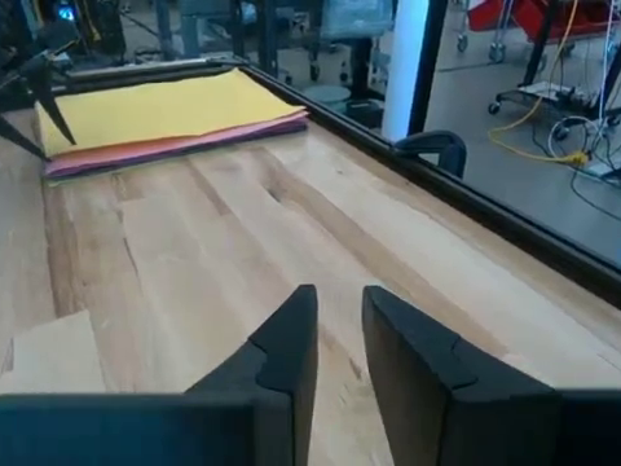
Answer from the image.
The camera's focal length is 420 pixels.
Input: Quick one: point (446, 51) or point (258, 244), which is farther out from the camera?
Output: point (446, 51)
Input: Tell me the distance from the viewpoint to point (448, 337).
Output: around 7.6 cm
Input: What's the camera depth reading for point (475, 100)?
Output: around 326.6 cm
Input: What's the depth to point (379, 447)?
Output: around 20.4 cm
